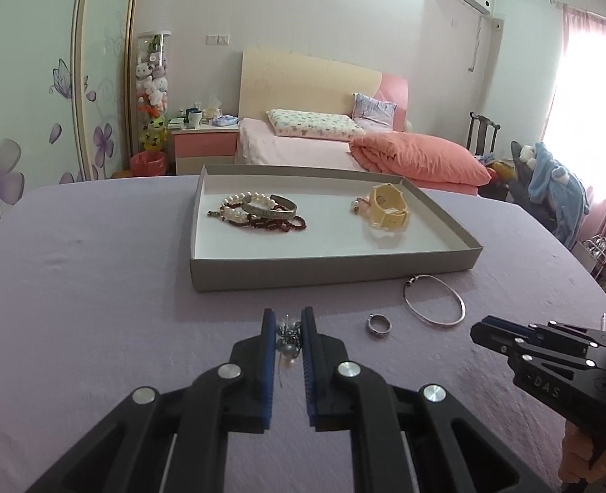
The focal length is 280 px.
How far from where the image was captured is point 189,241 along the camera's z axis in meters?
0.276

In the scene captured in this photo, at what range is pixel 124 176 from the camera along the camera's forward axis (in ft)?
4.895

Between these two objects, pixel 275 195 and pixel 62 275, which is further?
pixel 275 195

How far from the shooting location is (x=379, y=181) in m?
0.444

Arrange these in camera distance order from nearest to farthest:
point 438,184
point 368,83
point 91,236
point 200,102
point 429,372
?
point 429,372 < point 91,236 < point 438,184 < point 200,102 < point 368,83

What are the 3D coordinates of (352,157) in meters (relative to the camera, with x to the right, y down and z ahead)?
(0.303, -0.529, 1.600)

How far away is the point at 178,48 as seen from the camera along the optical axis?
153.2 cm

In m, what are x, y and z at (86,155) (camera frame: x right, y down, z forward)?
(-1.109, -0.476, 1.059)

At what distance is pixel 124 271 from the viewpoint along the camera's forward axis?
0.222m

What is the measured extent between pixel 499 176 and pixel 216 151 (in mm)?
2305

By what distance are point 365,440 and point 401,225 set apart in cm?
31.9

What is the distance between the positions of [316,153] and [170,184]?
4.111 ft

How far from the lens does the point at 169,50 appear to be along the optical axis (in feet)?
4.958

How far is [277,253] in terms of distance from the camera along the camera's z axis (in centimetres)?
27.9

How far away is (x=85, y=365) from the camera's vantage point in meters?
0.140

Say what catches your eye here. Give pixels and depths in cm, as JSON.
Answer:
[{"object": "tray", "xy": [330, 270], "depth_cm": 24.1}]

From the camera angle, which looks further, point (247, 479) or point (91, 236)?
point (91, 236)

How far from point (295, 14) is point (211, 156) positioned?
4.353ft
